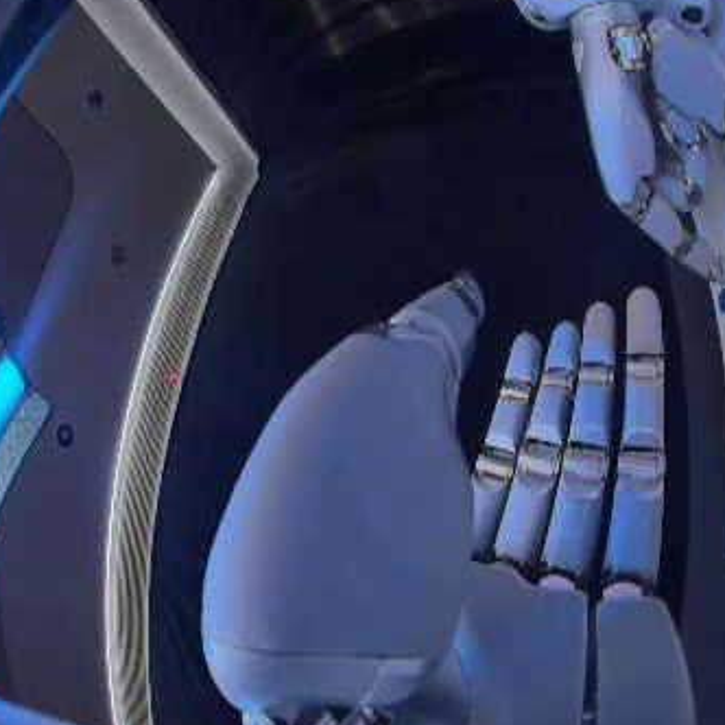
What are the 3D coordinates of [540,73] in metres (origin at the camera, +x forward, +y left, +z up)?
(0.881, -0.674, 1.007)

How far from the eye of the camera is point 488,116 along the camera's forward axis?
2.949 ft

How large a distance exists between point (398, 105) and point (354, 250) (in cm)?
71.6

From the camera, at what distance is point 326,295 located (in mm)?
919

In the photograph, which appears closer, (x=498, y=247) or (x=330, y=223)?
(x=498, y=247)

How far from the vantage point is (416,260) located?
2.623ft

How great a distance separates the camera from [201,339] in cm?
121.4

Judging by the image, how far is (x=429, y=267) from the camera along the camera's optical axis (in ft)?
2.523

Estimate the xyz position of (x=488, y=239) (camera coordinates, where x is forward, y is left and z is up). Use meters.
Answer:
(0.711, -0.318, 0.266)

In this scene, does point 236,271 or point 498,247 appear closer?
point 498,247

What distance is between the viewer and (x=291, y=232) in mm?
1155

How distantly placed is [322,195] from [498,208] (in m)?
0.714

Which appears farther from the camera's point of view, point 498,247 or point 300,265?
point 300,265

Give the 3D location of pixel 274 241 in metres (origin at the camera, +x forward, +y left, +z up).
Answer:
(1.194, 0.374, 0.397)

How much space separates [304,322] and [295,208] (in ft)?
1.708

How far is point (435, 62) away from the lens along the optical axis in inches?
44.71

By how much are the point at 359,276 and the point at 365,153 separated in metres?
0.541

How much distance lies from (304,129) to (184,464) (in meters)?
1.469

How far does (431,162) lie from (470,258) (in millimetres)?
402

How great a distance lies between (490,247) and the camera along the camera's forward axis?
0.699 meters

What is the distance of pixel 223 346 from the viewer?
3.630 ft
